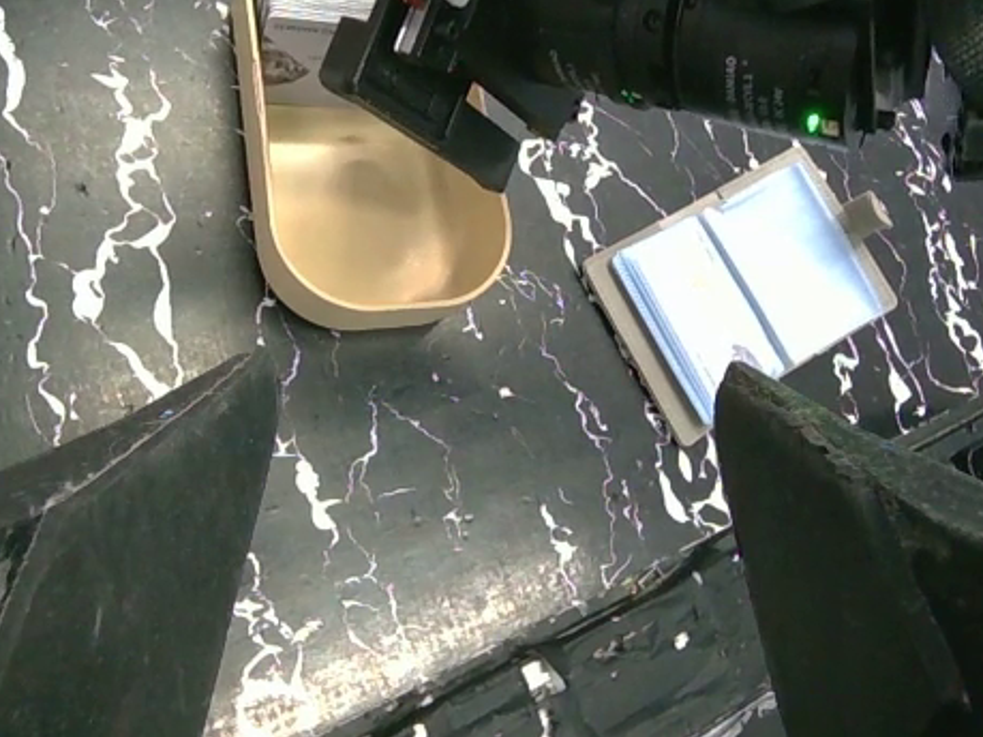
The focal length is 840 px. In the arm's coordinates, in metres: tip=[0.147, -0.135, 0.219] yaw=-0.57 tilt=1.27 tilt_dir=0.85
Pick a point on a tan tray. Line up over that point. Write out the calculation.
Tan tray: pixel (377, 238)
Going straight down, the gripper lands at: (274, 493)
Error right in the picture ≈ 0.034 m
Error up in the picture ≈ 0.112 m
Picture right, in the arm's axes = (cos(yaw), sin(yaw)) = (cos(-0.57), sin(-0.57)) = (0.842, -0.540)
Picture up, in the arm's axes = (-sin(yaw), cos(yaw)) = (0.540, 0.842)
Move = error right · picture right + error up · picture up = 0.034 · (0.842, -0.540) + 0.112 · (0.540, 0.842) = (0.089, 0.076) m
Goal = tip + move = (0.147, -0.135) + (0.089, 0.076) = (0.236, -0.059) m
Distance to move = √(0.089² + 0.076²) = 0.117 m
Lined up already (within 0.02 m)? 0.117 ≥ 0.02, so no
